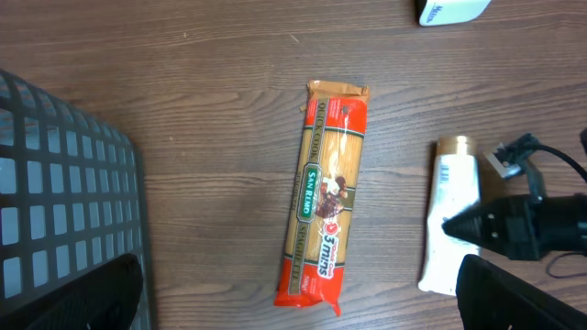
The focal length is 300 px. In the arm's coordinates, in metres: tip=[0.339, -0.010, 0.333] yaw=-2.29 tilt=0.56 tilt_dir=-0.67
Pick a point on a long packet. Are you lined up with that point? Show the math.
Long packet: at (321, 214)
Going straight down, the gripper lands at: (300, 213)
Error right in the picture ≈ 0.028 m
Error up in the picture ≈ 0.001 m
Picture right, in the arm's axes = (cos(yaw), sin(yaw)) = (cos(-2.29), sin(-2.29)) = (-0.659, -0.752)
Picture up, in the arm's axes = (-sin(yaw), cos(yaw)) = (0.752, -0.659)
Move = error right · picture right + error up · picture up = 0.028 · (-0.659, -0.752) + 0.001 · (0.752, -0.659) = (-0.018, -0.022) m
Target = tip + move = (0.339, -0.010) + (-0.018, -0.022) = (0.321, -0.032) m
Length of the move = √((-0.018)² + (-0.022)²) = 0.028 m
Lined up (within 0.02 m)? 0.028 ≥ 0.02, so no
